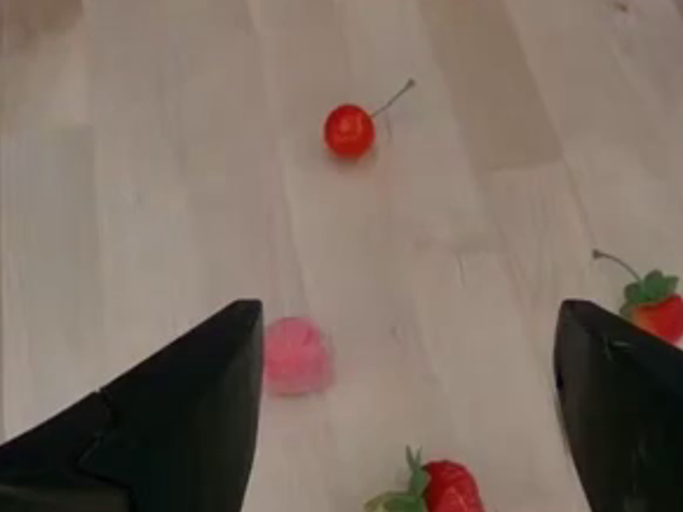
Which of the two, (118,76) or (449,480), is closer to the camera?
(449,480)

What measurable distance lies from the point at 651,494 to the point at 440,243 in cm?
29.1

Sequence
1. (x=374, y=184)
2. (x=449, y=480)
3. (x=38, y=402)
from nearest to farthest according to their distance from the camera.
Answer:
1. (x=449, y=480)
2. (x=38, y=402)
3. (x=374, y=184)

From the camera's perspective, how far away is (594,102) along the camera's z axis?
39.7cm

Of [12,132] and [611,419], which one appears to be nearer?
[611,419]

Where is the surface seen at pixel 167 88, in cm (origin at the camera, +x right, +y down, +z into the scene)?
(-9.3, -9.0, 40.2)

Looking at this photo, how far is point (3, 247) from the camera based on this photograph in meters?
0.37

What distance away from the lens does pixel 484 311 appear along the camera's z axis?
13.94 inches

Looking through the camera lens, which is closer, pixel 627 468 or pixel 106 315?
pixel 627 468

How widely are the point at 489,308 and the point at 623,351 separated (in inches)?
10.74

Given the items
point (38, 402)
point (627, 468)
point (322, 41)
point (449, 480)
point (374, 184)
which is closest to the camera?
point (627, 468)

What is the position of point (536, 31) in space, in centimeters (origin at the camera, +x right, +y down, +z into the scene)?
(10.8, -12.5, 41.4)

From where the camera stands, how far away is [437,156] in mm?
385

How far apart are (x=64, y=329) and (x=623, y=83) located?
0.31m

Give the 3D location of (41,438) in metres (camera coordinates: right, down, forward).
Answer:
(-0.026, 0.016, 0.068)

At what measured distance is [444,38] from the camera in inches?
16.25

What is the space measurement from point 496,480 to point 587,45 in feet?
0.78

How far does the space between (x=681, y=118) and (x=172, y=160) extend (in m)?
0.27

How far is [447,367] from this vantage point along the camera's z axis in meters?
0.34

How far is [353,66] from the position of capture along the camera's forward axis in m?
0.41

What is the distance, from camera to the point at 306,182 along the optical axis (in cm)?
38.0

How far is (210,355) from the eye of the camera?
0.283 feet
